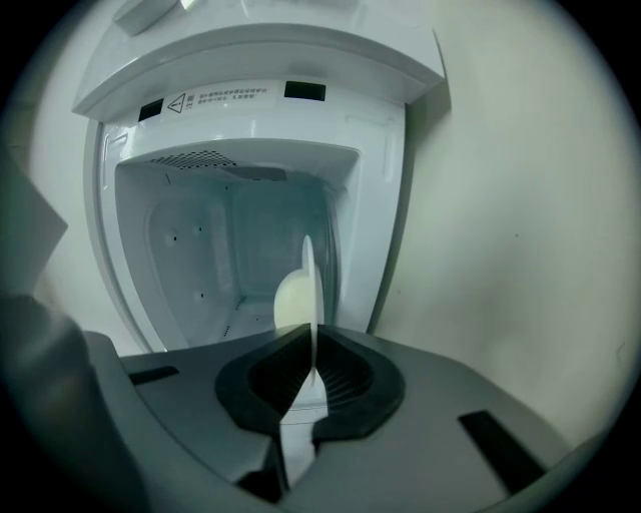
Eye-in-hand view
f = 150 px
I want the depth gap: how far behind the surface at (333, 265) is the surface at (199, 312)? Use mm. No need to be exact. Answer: 72 millimetres.
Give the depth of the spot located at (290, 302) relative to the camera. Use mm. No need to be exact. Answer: 130 millimetres.
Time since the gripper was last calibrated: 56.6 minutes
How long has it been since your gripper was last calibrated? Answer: It has been 56.6 minutes since the gripper was last calibrated.
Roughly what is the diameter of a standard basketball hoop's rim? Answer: A standard basketball rim is about 46 centimetres (18 inches) in diameter.
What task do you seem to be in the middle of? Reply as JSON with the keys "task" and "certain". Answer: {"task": "reaching toward an open white appliance, perhaps to put something in, take something out or move its lid", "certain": false}
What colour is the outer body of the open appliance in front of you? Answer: The appliance's outer body is white.
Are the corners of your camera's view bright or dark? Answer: The corners are dark.
